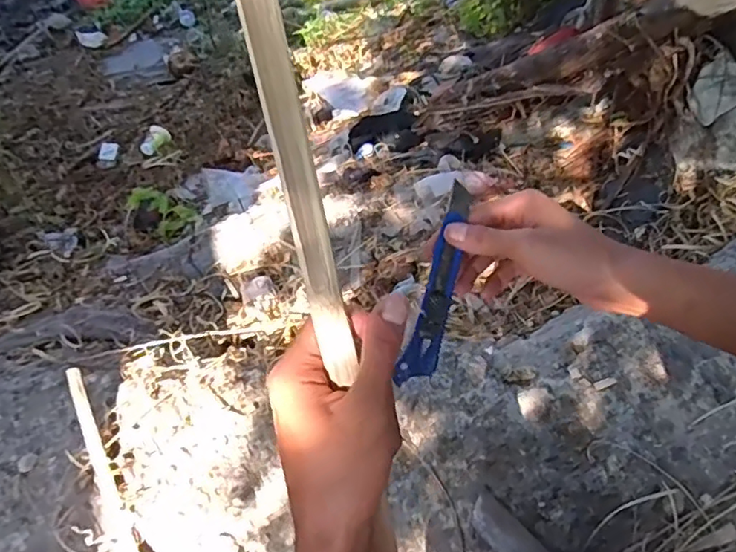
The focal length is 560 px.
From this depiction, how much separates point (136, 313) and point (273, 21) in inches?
44.33

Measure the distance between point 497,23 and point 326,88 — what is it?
27.24 inches

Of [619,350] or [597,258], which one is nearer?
[597,258]

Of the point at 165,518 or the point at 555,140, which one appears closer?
the point at 165,518

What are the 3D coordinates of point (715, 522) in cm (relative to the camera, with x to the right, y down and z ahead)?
(45.1, 32.1, 66.7)

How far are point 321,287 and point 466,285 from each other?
179 mm

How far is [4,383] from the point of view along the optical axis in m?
1.028

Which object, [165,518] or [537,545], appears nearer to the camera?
[537,545]

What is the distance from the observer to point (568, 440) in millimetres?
719

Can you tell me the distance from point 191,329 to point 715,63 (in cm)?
115.4

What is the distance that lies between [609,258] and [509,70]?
104.5cm

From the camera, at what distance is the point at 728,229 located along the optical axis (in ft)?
3.074

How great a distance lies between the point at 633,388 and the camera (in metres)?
0.730

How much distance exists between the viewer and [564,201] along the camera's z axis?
3.832ft

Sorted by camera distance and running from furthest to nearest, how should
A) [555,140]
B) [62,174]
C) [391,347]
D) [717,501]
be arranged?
[62,174]
[555,140]
[717,501]
[391,347]

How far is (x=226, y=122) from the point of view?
2.016 m

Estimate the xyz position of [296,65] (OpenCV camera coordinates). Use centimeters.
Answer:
(-27.2, -83.2, 228.1)

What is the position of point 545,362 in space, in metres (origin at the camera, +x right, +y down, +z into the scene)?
(0.272, 0.133, 0.821)

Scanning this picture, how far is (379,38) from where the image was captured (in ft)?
7.856

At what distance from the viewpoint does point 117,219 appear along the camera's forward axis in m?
1.820

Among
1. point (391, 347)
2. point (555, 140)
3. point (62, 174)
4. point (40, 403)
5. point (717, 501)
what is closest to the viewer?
point (391, 347)

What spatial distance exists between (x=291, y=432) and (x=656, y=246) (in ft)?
3.003

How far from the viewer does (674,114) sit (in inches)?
39.03
